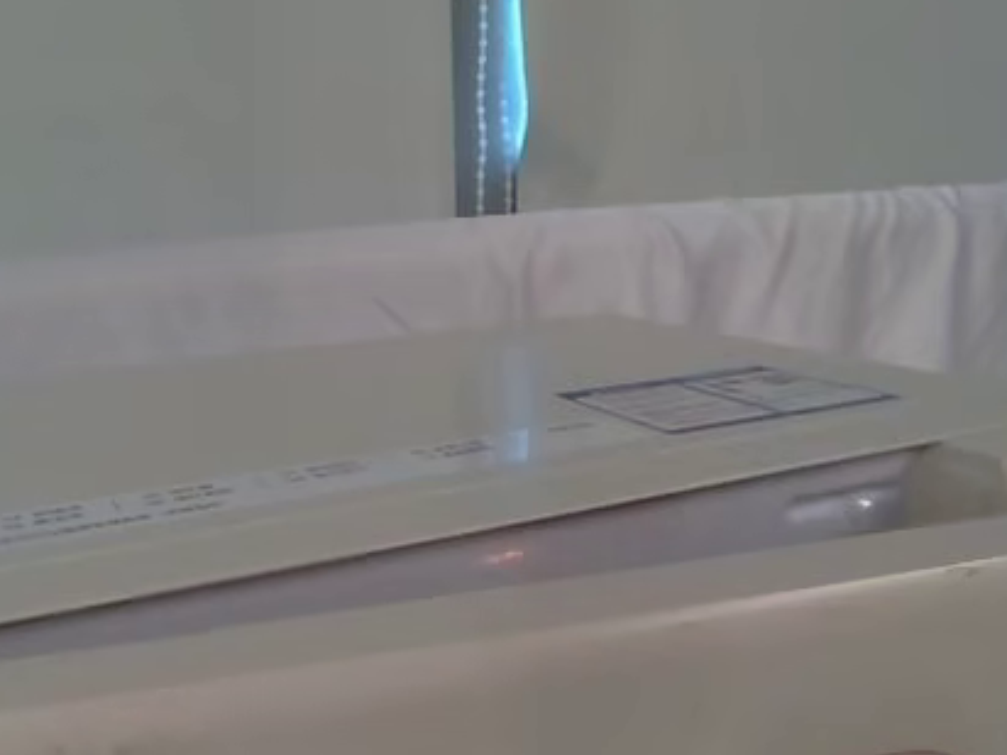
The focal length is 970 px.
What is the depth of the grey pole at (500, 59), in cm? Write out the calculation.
True size ≈ 6.2 cm
Opposite edges: (453, 61), (527, 59)
Size in the image = √((527 - 453)² + (61 - 59)²) = 74 px
Distance from the camera = focal length × true size / size in the image = 970 × 6.2 / 74 = 81.3 cm
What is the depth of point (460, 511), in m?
0.23
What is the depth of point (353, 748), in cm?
17.1
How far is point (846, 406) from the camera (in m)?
0.30
